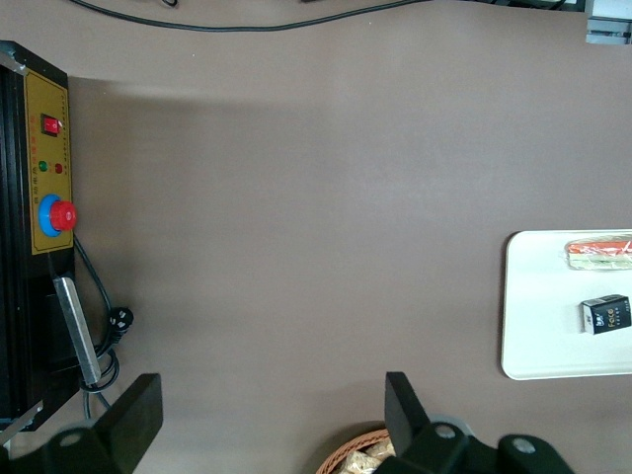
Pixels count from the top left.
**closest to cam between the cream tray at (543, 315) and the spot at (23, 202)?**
The spot at (23, 202), it seems.

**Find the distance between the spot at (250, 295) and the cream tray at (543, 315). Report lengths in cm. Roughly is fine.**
~49 cm

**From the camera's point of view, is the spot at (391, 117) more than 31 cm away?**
yes

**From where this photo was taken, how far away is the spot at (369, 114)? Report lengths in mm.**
576 mm.

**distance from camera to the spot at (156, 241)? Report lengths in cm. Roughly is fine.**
It's roughly 56 cm from the lens.

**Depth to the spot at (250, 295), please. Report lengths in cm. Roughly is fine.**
Around 59 cm.

